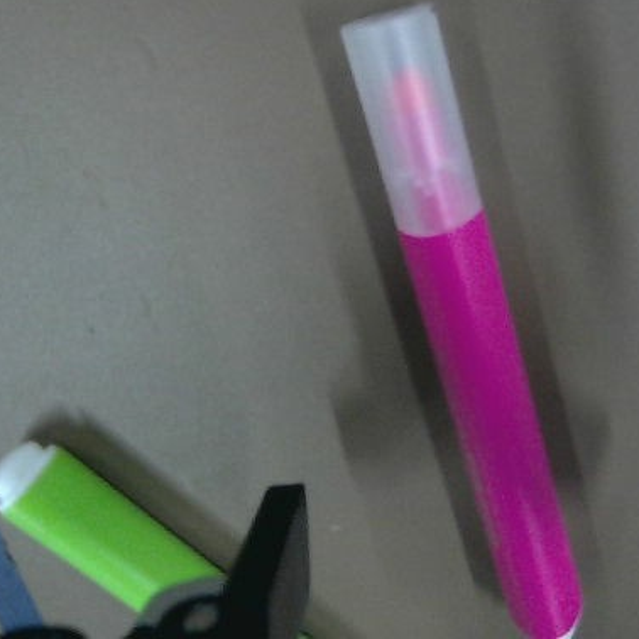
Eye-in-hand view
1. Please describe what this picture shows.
A pink pen-like marker with a translucent cap and a bright green object with a white end lie on a plain greyish-brown surface, with part of a dark gripper visible at the bottom edge.
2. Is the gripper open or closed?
It cannot be determined clearly.
